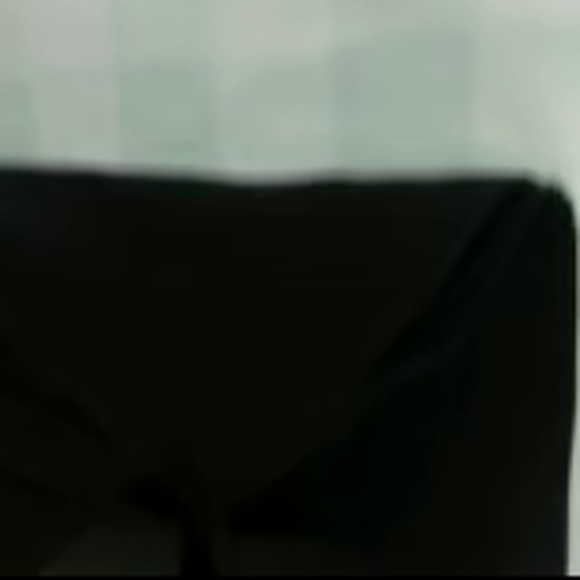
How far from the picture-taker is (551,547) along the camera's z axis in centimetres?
25.6

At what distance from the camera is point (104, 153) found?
305 mm

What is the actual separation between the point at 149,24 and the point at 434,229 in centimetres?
11.6

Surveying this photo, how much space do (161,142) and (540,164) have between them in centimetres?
12.3

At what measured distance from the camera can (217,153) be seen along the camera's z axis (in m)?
0.286

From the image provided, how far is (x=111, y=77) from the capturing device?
299mm

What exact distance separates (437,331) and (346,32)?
9.1 cm

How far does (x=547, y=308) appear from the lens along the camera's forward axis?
9.93 inches

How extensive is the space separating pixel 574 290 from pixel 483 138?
0.158ft

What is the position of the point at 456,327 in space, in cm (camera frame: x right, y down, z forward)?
(4.8, 1.1, 25.9)

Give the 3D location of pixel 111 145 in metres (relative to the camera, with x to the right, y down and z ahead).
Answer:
(-0.063, -0.051, 0.304)

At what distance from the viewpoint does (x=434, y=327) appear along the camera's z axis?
261 millimetres

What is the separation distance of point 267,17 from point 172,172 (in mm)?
60

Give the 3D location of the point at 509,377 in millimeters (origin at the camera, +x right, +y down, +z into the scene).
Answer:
(62, 25, 257)

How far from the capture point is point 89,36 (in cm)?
29.9

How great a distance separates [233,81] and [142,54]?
3.7cm

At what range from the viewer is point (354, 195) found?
0.268 m

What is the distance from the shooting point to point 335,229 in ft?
0.885
